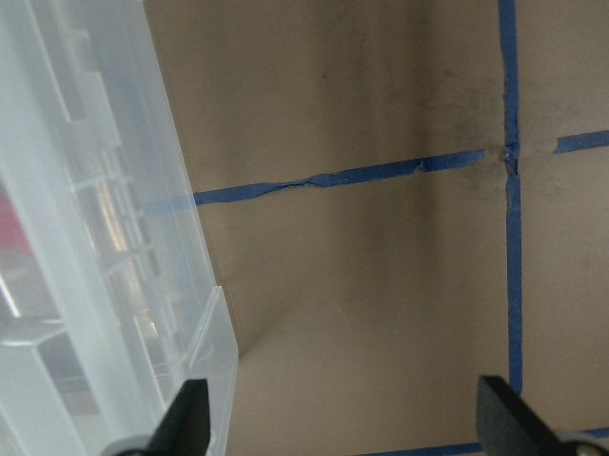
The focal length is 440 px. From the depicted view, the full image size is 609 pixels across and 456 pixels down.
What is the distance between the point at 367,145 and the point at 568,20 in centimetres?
14.1

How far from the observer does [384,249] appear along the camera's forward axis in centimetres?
31.2

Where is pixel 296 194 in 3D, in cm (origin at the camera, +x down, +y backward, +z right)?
(-2.1, -30.2, -1.0)

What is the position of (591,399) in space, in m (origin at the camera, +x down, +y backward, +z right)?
(0.138, -0.346, 0.222)

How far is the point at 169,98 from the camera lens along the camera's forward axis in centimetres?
28.5

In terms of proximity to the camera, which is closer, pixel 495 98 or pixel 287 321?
pixel 495 98

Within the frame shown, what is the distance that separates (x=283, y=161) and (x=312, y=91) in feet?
0.162

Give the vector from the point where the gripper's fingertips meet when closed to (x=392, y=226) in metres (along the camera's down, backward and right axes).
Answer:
(-0.059, -0.147, 0.047)

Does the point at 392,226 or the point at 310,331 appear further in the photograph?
the point at 310,331

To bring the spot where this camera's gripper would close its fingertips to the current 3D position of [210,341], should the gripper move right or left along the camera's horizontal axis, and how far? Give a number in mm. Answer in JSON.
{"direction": "left", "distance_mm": 82}

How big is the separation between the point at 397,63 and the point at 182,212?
0.566 ft

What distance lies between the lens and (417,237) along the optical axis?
0.308 metres

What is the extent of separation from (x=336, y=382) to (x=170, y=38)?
0.898 feet

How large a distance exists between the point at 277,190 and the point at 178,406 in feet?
0.630

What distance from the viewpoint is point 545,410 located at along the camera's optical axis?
13.78 inches

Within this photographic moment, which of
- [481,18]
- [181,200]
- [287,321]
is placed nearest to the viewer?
[481,18]

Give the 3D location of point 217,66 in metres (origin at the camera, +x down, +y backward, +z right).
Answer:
(-0.101, -0.278, -0.059)

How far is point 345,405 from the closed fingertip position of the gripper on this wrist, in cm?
21.2

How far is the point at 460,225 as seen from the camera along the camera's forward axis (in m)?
0.305

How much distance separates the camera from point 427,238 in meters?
0.309

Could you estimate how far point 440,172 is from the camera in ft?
0.966

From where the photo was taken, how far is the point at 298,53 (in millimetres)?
274

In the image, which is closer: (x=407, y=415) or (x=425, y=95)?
(x=425, y=95)

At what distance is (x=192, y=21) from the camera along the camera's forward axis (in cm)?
27.1

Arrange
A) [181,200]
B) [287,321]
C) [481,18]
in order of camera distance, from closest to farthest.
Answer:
[481,18] → [181,200] → [287,321]

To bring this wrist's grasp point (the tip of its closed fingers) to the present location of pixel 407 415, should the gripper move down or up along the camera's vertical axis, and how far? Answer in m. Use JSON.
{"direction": "down", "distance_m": 0.094}

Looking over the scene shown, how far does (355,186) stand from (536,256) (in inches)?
5.43
